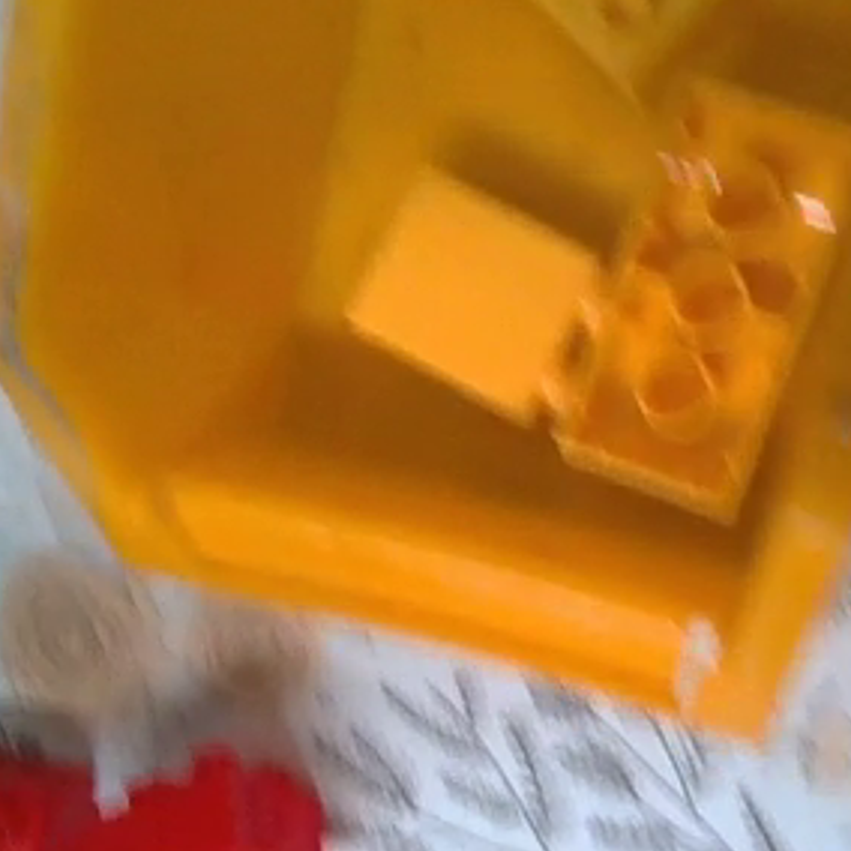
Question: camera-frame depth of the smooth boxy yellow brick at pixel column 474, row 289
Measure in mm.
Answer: 206mm

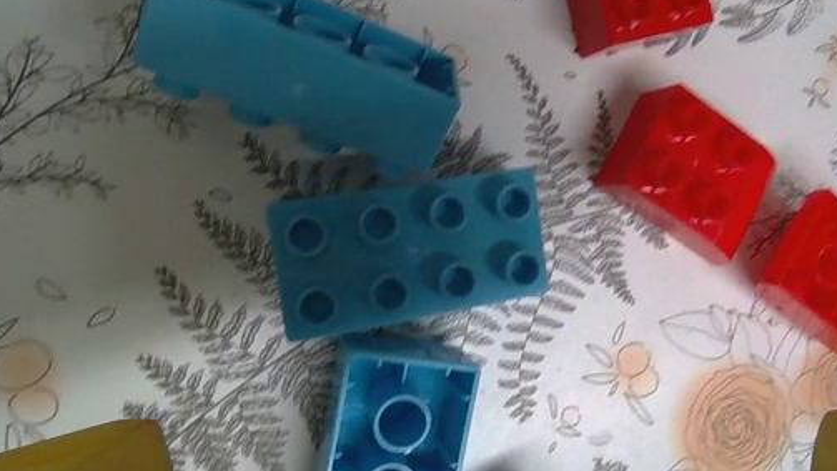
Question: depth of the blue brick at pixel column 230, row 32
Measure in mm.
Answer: 125mm

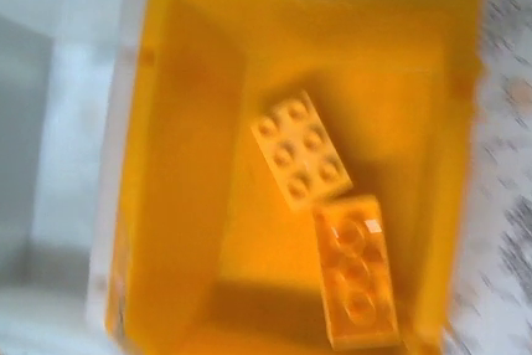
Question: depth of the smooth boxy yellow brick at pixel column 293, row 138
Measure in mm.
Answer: 223mm

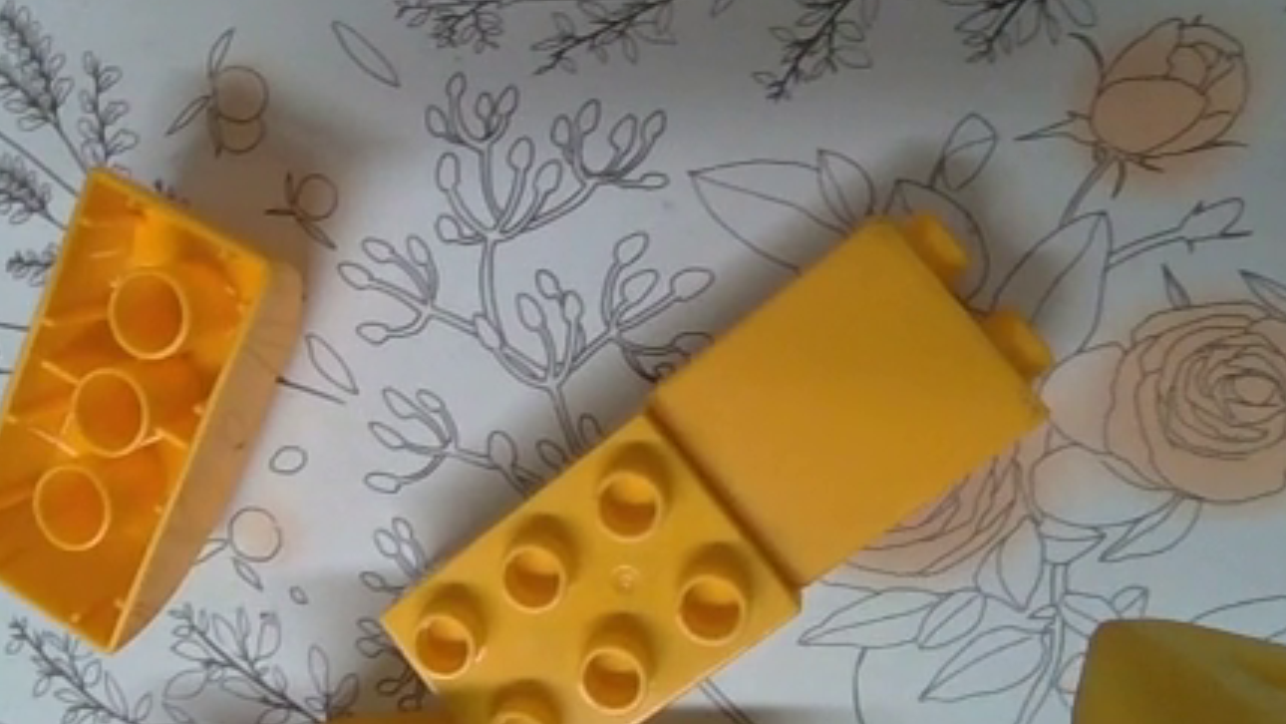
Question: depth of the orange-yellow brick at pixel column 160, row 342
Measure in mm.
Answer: 166mm

